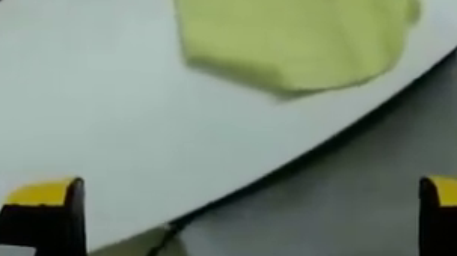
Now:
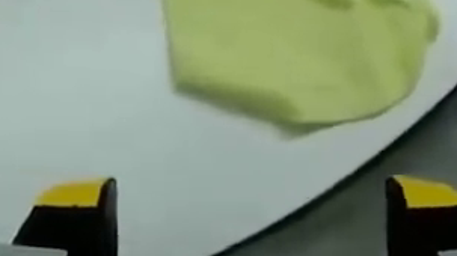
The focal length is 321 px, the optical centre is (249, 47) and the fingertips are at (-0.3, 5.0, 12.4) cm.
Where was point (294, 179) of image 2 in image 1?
[287, 138]
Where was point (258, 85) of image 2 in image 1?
[255, 59]
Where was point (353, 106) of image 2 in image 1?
[339, 76]
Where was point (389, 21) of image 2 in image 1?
[373, 5]
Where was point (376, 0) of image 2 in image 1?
out of view
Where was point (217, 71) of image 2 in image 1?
[221, 51]
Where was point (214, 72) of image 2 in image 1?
[218, 52]
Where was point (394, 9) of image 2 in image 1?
out of view
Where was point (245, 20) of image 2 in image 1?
[242, 7]
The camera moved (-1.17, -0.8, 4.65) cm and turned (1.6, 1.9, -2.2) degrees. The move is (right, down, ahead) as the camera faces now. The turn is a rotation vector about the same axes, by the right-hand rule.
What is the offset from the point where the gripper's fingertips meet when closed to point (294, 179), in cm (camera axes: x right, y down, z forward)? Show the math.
Match in image 1: (287, 138)
Lens distortion: too large to triangulate
Estimated depth ≈ 20.2 cm
Right of the camera ≈ 3.1 cm
Down from the camera ≈ 8.9 cm
From the fingertips = (right, down, depth) − fingertips = (3.1, 8.9, 20.2) − (-0.3, 5.0, 12.4) = (3.4, 3.9, 7.8) cm
Between the fingers? no
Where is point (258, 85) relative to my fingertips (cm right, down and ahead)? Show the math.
Match in image 1: (255, 59)
Lens distortion: small
Corrected for the turn = (255, 59) rotated by (-1.6, -1.9, 2.2) degrees = (244, 68)
Shift in y = 68 − 85 = -17 px
Pixels from centre = 68 − 47 = 21 px
Depth = (focal length × move down − pixels from centre × move ahead) ÷ shift = (321 × (-0.8) − 21 × 4.65) ÷ (-17) = (-256.8 − 97.65) ÷ (-17) = -354.45 ÷ (-17) = 20.8 cm
Right of the camera = (x − centre x) × depth ÷ focal length = (258 − 249) × 20.8 ÷ 321 = 0.6 cm
Down from the camera = (y − centre y) × depth ÷ focal length = (85 − 47) × 20.8 ÷ 321 = 2.5 cm
From the fingertips = (right, down, depth) − fingertips = (0.6, 2.5, 20.8) − (-0.3, 5.0, 12.4) = (0.9, -2.5, 8.4) cm
Between the fingers? no
